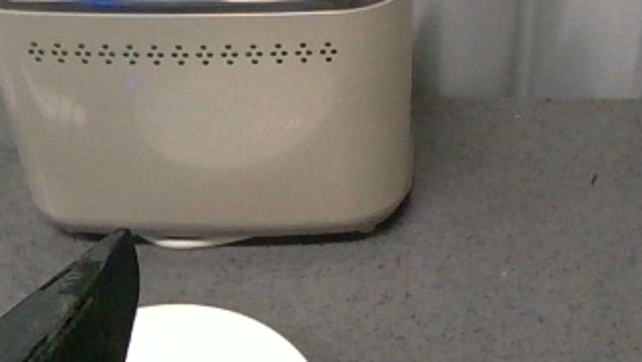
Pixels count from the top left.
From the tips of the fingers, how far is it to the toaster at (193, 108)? 361 mm
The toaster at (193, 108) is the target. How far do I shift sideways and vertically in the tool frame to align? left: 117 mm; down: 169 mm
